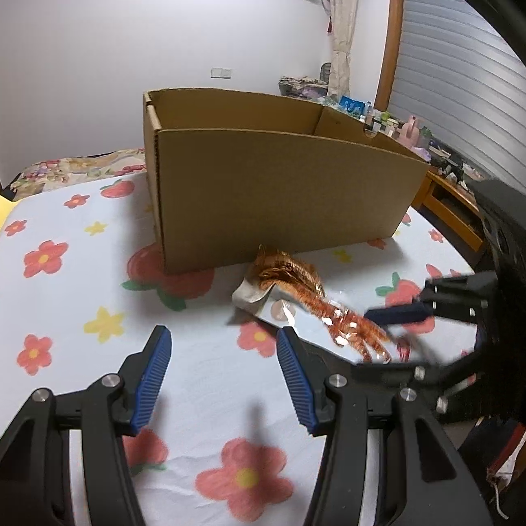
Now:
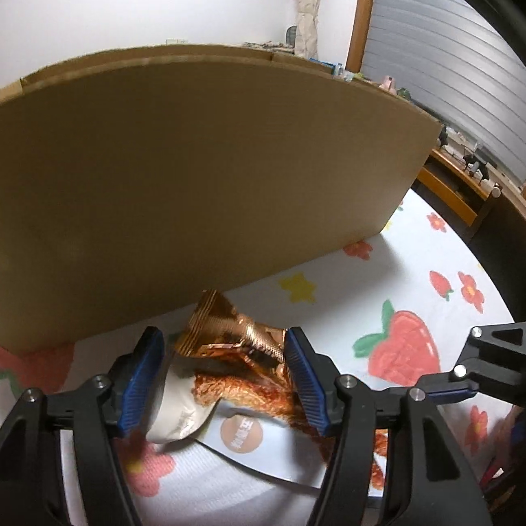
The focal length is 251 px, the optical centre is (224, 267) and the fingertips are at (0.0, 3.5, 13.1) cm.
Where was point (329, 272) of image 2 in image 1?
[358, 252]
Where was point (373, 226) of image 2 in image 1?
[386, 228]
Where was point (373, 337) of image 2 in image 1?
[387, 288]
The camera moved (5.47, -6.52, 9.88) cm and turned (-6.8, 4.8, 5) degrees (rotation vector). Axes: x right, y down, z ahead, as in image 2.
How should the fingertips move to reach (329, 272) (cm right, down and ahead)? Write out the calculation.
In image 1: (358, 252)
Lens distortion: too large to triangulate
Estimated depth ≈ 16.7 cm
Right of the camera ≈ 7.5 cm
Down from the camera ≈ 0.4 cm
From the fingertips = (right, down, depth) − fingertips = (7.5, 0.4, 16.7) − (0.0, 3.5, 13.1) = (7.5, -3.1, 3.6) cm
Would closing now pinch that exact spot? no
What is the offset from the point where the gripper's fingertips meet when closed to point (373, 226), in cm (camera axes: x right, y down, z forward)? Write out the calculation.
In image 1: (386, 228)
Lens distortion: too large to triangulate
Estimated depth ≈ 17.8 cm
Right of the camera ≈ 12.2 cm
Down from the camera ≈ -3.4 cm
From the fingertips = (right, down, depth) − fingertips = (12.2, -3.4, 17.8) − (0.0, 3.5, 13.1) = (12.2, -6.9, 4.7) cm
Would closing now pinch that exact spot? no
